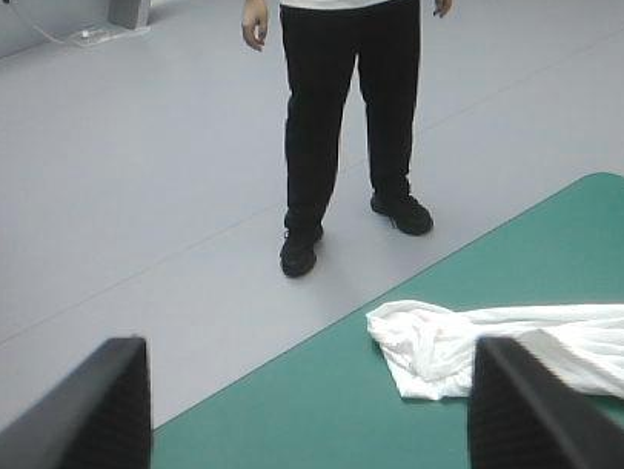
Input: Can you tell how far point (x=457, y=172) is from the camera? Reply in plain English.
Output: Seen from the camera, point (x=457, y=172) lies at a depth of 8.6 ft.
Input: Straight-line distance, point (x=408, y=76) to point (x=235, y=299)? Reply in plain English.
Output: Between point (x=408, y=76) and point (x=235, y=299), the distance is 2.7 ft.
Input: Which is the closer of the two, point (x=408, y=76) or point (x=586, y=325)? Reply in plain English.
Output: Of the two, point (x=408, y=76) and point (x=586, y=325), the one nearest the camera is point (x=586, y=325).
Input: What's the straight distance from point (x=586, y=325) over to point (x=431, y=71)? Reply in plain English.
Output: Between point (x=586, y=325) and point (x=431, y=71), the distance is 8.9 ft.
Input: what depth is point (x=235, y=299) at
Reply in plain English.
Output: Point (x=235, y=299) sits 7.4 ft from the camera.
